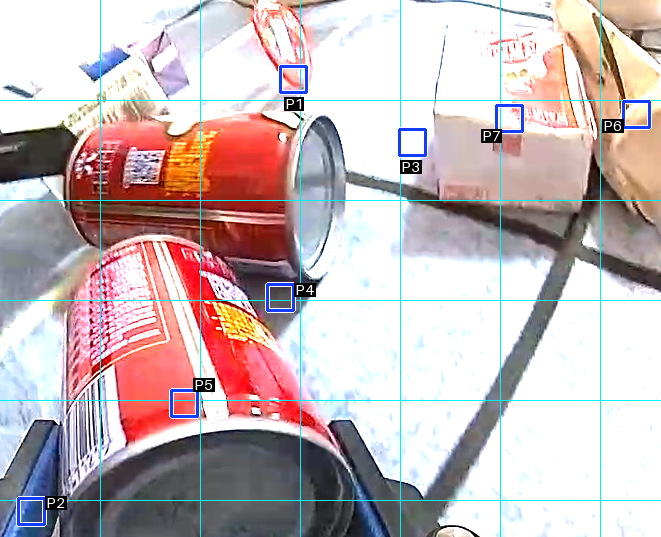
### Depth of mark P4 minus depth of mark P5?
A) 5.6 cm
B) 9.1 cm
B

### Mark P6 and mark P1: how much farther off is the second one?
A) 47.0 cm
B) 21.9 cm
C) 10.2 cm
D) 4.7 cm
C

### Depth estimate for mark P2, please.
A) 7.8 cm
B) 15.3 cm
A

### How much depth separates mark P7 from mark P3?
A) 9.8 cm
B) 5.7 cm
B

